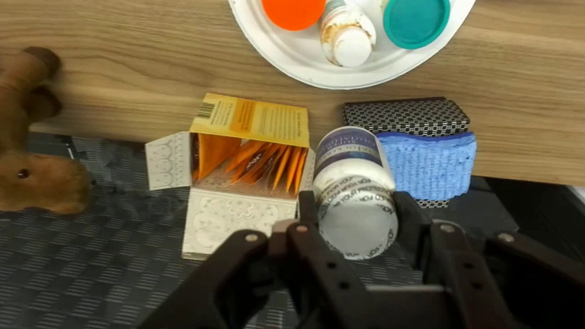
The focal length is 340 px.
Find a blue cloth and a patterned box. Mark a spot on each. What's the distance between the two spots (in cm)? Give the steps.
Blue cloth: at (425, 167), depth ≈ 31.6 cm
Patterned box: at (404, 116), depth ≈ 32.7 cm
Offset across the image ≈ 5.2 cm
Depth offset = 32.7 - 31.6 = 1.1 cm
Distance = sqrt(offset across the image^2 + depth offset^2) = sqrt(5.2^2 + 1.1^2) = 5.3 cm
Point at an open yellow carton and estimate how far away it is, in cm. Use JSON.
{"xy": [252, 119], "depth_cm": 33.2}
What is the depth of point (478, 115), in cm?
37.7
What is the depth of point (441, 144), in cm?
31.1
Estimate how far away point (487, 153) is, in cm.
40.7
